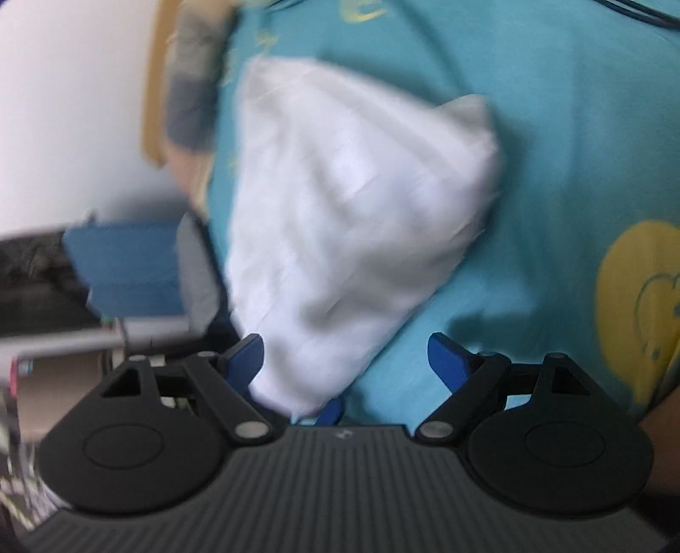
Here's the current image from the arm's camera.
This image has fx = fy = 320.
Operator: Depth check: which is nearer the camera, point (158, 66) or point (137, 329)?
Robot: point (158, 66)
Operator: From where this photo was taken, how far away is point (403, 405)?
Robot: 0.212 m
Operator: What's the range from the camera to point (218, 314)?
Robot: 0.848 m
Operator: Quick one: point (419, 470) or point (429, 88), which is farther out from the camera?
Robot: point (429, 88)
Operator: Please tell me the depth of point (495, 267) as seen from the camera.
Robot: 0.149 m
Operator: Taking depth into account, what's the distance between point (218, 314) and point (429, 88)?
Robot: 0.833 m
